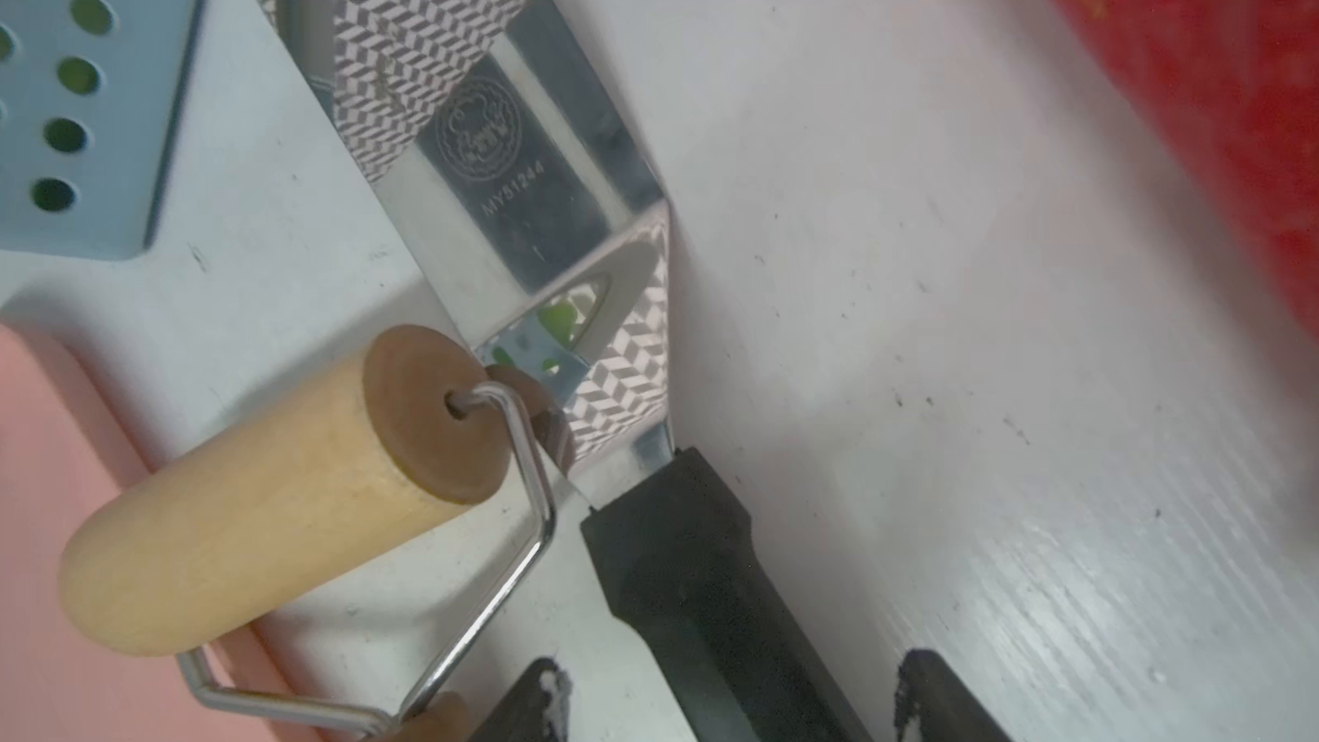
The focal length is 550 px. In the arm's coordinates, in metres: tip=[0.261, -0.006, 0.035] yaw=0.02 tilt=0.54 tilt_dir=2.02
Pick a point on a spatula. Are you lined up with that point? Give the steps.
Spatula: pixel (688, 570)
Where the gripper would land: (718, 662)
Gap right in the image ≈ -0.006 m
Gap up in the image ≈ 0.015 m
Image right, in the arm's axes = (cos(yaw), sin(yaw)) = (cos(0.02), sin(0.02)) = (1.000, 0.020)
Image up, in the arm's axes = (-sin(yaw), cos(yaw)) = (-0.020, 1.000)
Move = gap right * image right + gap up * image up = -0.006 * (1.000, 0.020) + 0.015 * (-0.020, 1.000) = (-0.006, 0.015) m
Target = tip + move = (0.261, -0.006) + (-0.006, 0.015) = (0.255, 0.009) m
Length of the move = sqrt((-0.006)^2 + 0.015^2) = 0.016 m
Lined up (within 0.02 m)? 0.016 < 0.02, so yes
